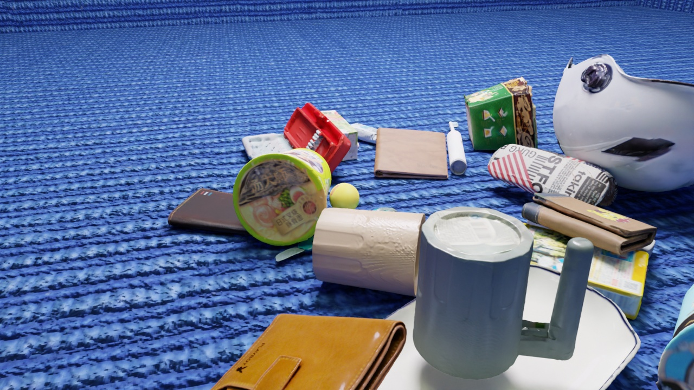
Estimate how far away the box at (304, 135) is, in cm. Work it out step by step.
Opposite edges: (242, 140), (347, 159)
Real span across the view ≈ 17.4 cm
Span in the image = √((347 − 242)² + (159 − 140)²) = 107 px
Focal length ≈ 500 px
Depth = focal length × real span ÷ span in the image = 500 × 17.4 ÷ 107 = 81.3 cm
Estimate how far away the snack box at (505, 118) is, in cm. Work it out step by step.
Opposite edges: (497, 84), (497, 149)
Real span across the view ≈ 11.4 cm
Span in the image = 149 − 84 = 65 px
Depth = focal length × real span ÷ span in the image = 500 × 11.4 ÷ 65 = 87.7 cm
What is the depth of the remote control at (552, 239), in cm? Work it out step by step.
Opposite edges: (527, 226), (655, 246)
Real span across the view ≈ 15.6 cm
Span in the image = √((655 − 527)² + (246 − 226)²) = 130 px
Depth = focal length × real span ÷ span in the image = 500 × 15.6 ÷ 130 = 60.0 cm
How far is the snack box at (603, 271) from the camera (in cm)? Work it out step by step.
Opposite edges: (531, 259), (644, 286)
Real span across the view ≈ 12.2 cm
Span in the image = √((644 − 531)² + (286 − 259)²) = 116 px
Depth = focal length × real span ÷ span in the image = 500 × 12.2 ÷ 116 = 52.6 cm
